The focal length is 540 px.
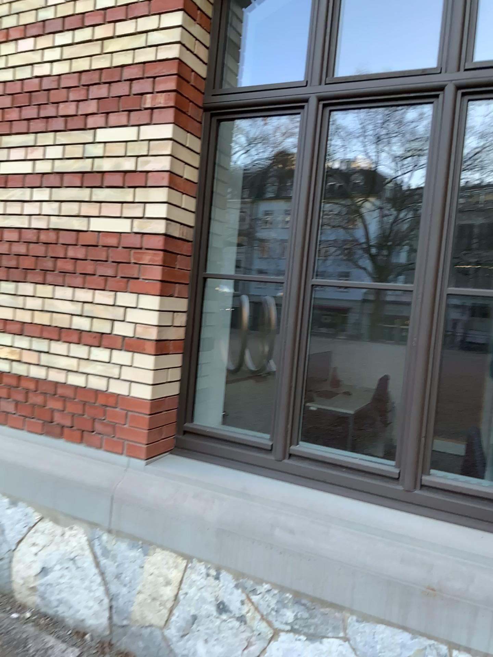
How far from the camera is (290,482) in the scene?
7.68 ft

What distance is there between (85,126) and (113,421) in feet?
4.76

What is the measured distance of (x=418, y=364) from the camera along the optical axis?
221 centimetres

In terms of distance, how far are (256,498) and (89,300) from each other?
4.05 feet

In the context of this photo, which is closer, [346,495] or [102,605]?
[346,495]

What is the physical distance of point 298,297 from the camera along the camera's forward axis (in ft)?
8.10

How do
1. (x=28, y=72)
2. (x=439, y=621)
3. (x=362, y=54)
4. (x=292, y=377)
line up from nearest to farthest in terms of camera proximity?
(x=439, y=621)
(x=292, y=377)
(x=28, y=72)
(x=362, y=54)

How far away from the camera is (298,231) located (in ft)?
8.07

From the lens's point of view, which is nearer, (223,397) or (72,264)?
(72,264)

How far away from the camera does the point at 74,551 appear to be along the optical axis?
2576mm

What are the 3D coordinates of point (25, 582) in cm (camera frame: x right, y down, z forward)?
(-110, 130, 271)

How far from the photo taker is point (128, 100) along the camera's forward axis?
2568 mm

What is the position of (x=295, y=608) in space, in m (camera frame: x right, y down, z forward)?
(0.19, 1.10, 2.09)

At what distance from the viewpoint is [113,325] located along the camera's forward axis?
8.64 feet

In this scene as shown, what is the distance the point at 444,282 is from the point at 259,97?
1.16 m

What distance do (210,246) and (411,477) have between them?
5.04ft

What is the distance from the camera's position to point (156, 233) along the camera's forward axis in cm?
256

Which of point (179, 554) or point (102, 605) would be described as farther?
point (102, 605)

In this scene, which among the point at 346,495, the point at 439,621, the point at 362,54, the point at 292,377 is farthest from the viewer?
the point at 362,54

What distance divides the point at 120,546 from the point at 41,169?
75.0 inches

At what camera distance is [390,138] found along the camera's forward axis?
146 inches

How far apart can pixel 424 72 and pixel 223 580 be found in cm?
223

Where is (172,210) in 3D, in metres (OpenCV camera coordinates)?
(-0.34, -0.52, 2.54)
